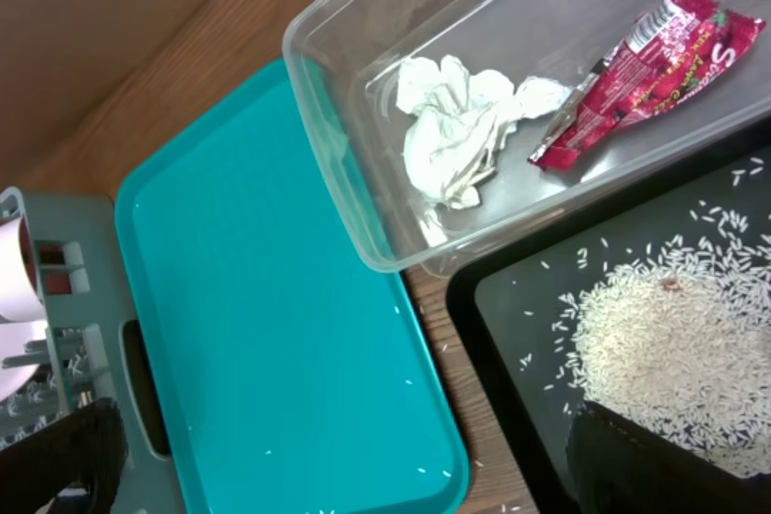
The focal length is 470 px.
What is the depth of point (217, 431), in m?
0.46
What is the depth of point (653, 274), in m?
0.29
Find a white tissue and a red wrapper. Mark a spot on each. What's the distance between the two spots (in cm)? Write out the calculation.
White tissue: pixel (467, 107), depth: about 33.3 cm
Red wrapper: pixel (688, 37), depth: about 27.2 cm
Difference in the image plane: about 11.8 cm
Depth difference = 33.3 - 27.2 = 6.1 cm
Straight-line distance = sqrt(difference in the image plane^2 + depth difference^2) = sqrt(11.8^2 + 6.1^2) = 13.3 cm
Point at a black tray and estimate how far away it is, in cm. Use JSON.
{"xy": [638, 216], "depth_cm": 29.5}
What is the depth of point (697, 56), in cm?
26.9
